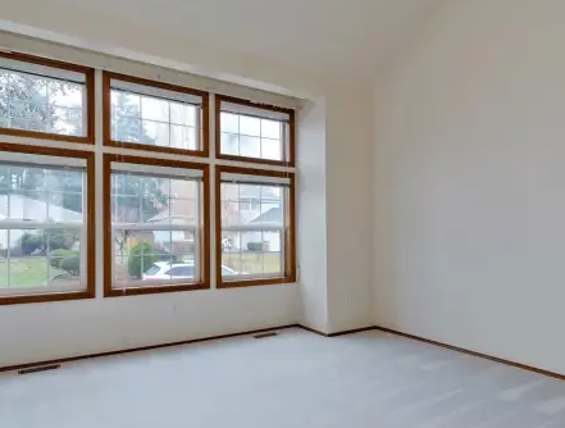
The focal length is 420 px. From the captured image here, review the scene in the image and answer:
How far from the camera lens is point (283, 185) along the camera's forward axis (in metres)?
5.05

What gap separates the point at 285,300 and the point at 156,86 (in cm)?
267

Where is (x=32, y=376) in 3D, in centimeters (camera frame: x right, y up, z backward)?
(-194, -127, -334)

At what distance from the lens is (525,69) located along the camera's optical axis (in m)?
3.44

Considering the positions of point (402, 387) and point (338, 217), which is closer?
point (402, 387)

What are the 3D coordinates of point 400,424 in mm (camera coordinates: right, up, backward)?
(691, -1235, -2395)

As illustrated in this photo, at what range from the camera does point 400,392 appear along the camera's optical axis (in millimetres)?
2883

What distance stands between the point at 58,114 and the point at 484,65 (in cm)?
379

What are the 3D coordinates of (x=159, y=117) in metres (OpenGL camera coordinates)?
(-1.22, 0.96, -4.33)

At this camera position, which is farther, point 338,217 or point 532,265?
point 338,217

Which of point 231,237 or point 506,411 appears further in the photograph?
point 231,237

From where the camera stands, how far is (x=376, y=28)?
423 centimetres

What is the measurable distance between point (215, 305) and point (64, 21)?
2.83m

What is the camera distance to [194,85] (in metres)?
4.28

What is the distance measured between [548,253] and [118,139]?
3858 mm

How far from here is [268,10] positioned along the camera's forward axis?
12.4 feet

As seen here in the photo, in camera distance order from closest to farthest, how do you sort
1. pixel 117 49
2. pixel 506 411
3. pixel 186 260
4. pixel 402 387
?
pixel 506 411 < pixel 402 387 < pixel 117 49 < pixel 186 260

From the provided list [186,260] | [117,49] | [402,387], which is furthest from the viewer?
[186,260]

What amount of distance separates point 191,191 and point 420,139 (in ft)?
8.00

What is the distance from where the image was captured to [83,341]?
12.5 ft

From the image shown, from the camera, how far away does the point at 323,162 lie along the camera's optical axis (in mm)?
4635

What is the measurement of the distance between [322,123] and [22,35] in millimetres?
2760

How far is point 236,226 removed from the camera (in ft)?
15.6
